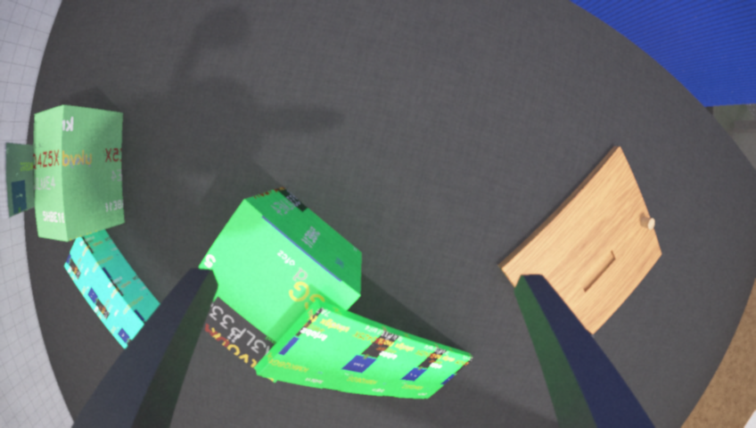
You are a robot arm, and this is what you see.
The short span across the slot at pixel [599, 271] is 0.6 inches.
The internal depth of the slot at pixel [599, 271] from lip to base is 0.2 inches.
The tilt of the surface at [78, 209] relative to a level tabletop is 90°.
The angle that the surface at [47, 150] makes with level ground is 0°.
